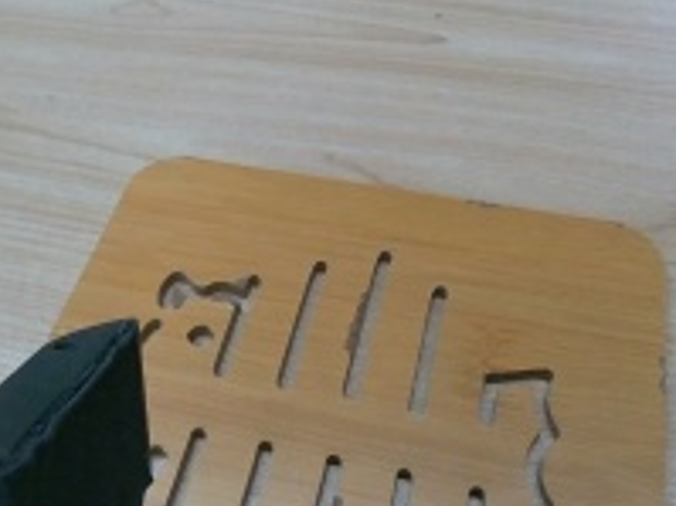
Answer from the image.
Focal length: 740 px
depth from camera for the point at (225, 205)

It's roughly 19.7cm from the lens.

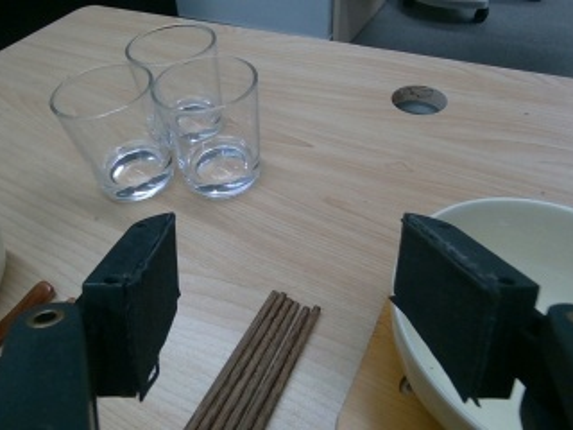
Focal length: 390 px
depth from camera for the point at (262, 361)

It's roughly 21.4cm from the lens.

